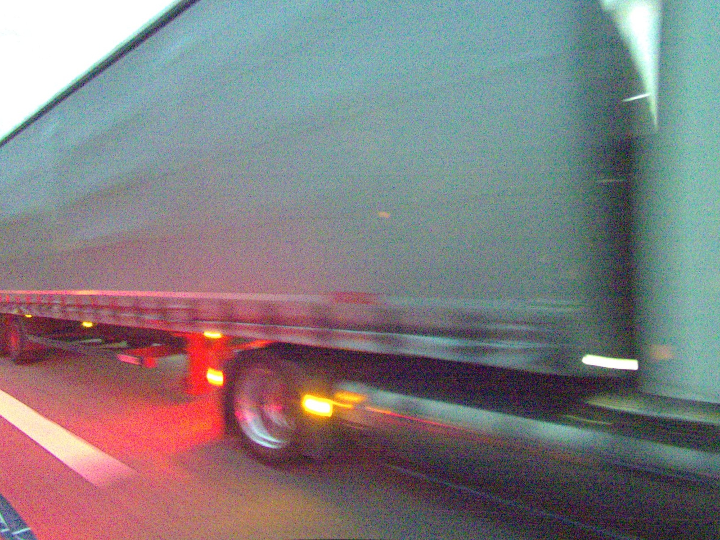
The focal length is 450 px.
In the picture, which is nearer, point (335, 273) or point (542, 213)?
point (542, 213)

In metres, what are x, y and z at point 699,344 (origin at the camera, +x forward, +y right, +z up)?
(1.81, 1.32, -0.28)

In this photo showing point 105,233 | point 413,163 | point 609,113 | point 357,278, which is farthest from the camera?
point 105,233

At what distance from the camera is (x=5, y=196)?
7588 mm

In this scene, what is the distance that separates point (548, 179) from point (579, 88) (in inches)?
15.5

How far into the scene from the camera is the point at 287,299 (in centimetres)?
318

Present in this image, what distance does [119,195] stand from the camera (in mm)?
4773

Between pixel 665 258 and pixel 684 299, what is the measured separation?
0.17 m

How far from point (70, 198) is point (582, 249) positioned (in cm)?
604

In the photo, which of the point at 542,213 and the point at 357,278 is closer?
the point at 542,213

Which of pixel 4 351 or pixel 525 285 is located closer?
pixel 525 285

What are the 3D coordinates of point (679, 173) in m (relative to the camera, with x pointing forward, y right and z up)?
(1.84, 1.27, 0.37)

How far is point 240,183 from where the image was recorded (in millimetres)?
3498

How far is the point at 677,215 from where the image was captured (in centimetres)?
184

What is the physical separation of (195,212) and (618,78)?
3.21 meters

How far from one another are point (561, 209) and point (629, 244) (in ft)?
1.03

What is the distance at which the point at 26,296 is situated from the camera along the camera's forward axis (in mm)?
6994

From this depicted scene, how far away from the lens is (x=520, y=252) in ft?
7.27

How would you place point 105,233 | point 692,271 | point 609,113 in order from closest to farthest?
1. point 692,271
2. point 609,113
3. point 105,233

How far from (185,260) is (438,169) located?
253 cm

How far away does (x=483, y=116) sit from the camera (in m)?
2.28

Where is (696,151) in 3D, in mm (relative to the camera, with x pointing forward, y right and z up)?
(1803, 1306, 450)

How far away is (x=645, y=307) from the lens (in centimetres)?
192
